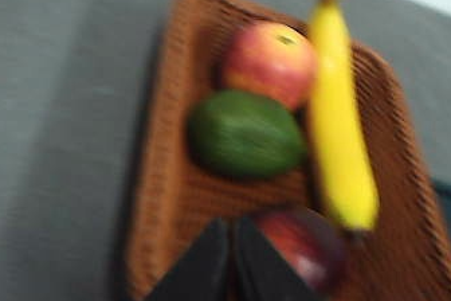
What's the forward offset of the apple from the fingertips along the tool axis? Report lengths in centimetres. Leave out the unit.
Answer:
29.5
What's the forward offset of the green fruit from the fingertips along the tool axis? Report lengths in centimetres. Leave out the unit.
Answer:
24.0
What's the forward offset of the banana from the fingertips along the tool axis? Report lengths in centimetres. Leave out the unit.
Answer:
29.4
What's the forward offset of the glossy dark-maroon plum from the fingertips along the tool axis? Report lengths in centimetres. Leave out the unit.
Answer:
16.4
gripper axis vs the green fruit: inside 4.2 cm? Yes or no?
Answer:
no
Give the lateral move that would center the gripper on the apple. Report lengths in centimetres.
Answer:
2.5 right
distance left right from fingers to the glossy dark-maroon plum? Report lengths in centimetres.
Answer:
3.6 right
